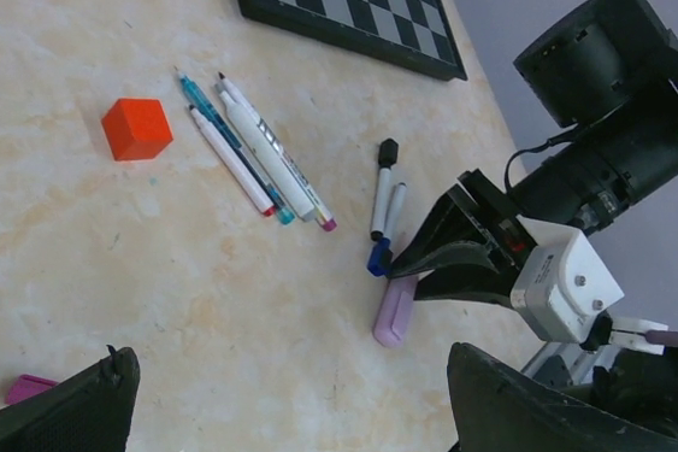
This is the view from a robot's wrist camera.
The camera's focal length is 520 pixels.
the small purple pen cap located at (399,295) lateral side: Right
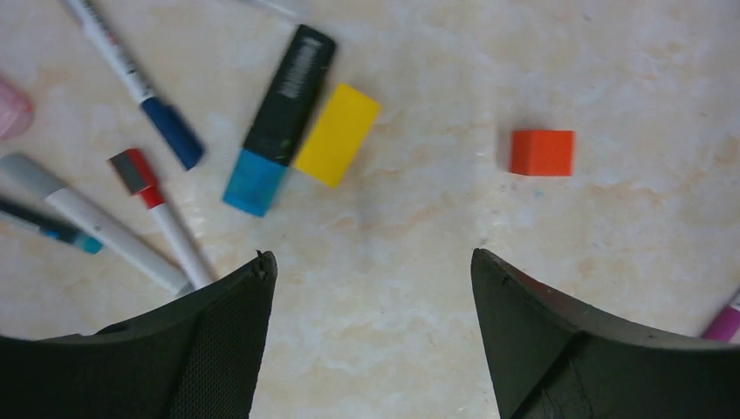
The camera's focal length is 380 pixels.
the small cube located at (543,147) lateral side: Right
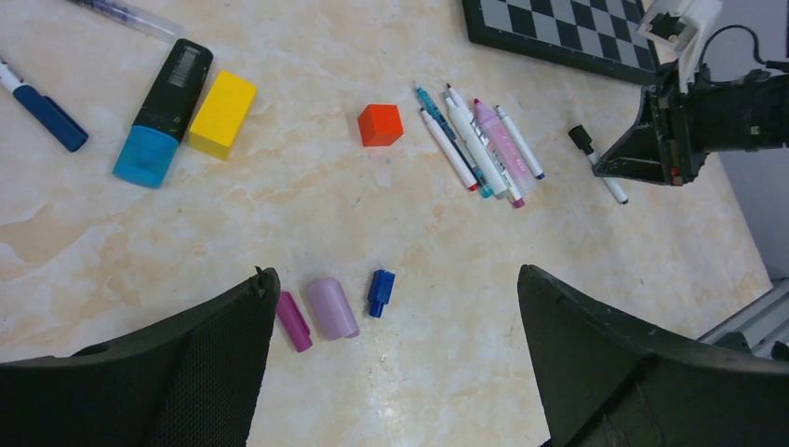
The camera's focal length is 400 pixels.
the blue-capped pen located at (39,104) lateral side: Left
